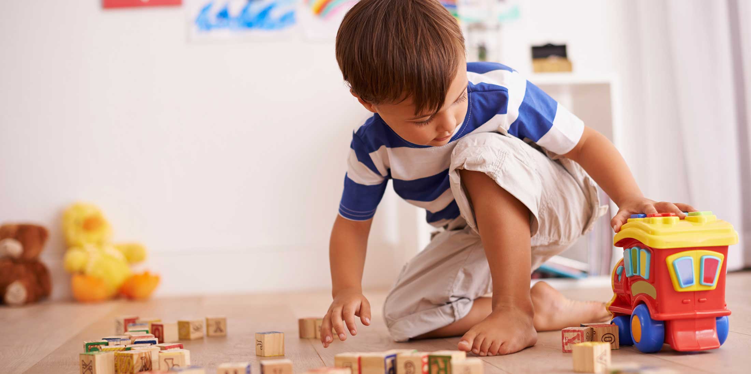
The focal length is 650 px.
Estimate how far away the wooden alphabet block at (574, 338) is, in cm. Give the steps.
Endpoints: (561, 339), (591, 339)
True span ≈ 3.5 cm
Span in pixels = 591 - 561 = 30 px
Distance = focal length · true span / span in pixels = 650 · 3.5 / 30 = 75.8 cm
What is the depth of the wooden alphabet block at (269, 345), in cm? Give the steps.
Endpoints: (255, 344), (284, 344)
True span ≈ 3.8 cm
Span in pixels = 284 - 255 = 29 px
Distance = focal length · true span / span in pixels = 650 · 3.8 / 29 = 85.2 cm
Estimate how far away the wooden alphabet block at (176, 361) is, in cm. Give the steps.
Endpoints: (158, 361), (190, 357)
True span ≈ 3.6 cm
Span in pixels = √((190 - 158)² + (361 - 357)²) = 32 px
Distance = focal length · true span / span in pixels = 650 · 3.6 / 32 = 73.1 cm
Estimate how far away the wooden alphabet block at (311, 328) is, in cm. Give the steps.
Endpoints: (298, 321), (322, 321)
True span ≈ 3.8 cm
Span in pixels = 322 - 298 = 24 px
Distance = focal length · true span / span in pixels = 650 · 3.8 / 24 = 102.9 cm
